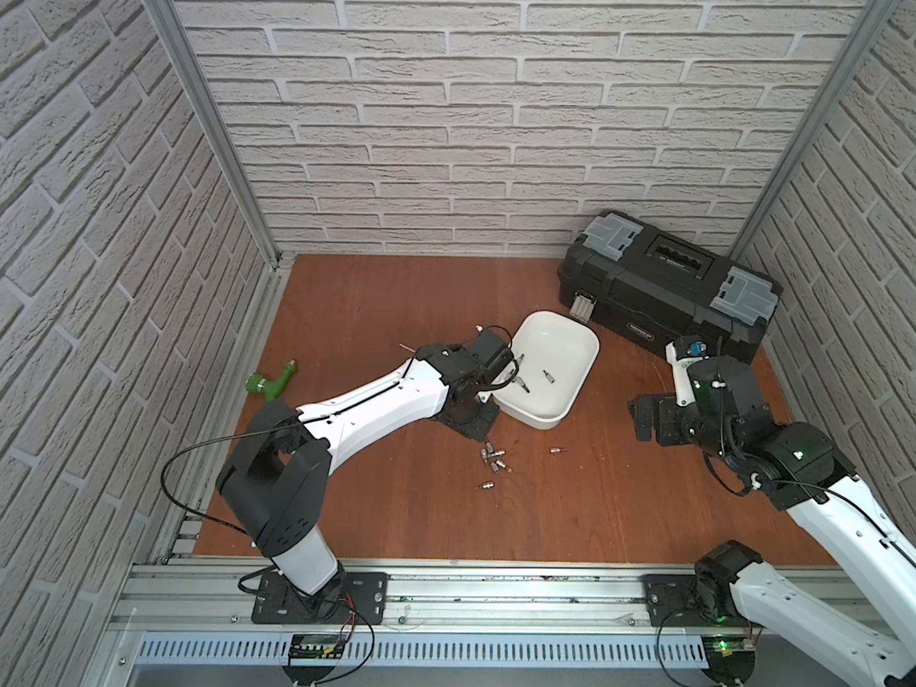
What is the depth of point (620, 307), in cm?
98.9
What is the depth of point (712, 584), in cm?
65.9
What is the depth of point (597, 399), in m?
0.987
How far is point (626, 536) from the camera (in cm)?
81.8
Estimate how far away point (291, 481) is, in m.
0.440
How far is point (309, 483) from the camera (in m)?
0.432
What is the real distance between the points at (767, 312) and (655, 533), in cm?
45.3
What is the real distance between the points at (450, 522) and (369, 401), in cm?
41.5
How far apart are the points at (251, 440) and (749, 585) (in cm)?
63.2
